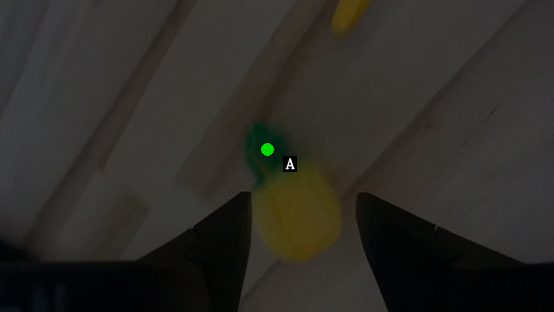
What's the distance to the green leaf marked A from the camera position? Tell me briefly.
Roughly 15.1 cm.
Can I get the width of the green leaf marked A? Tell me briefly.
About 2.4 cm, judging by the image.
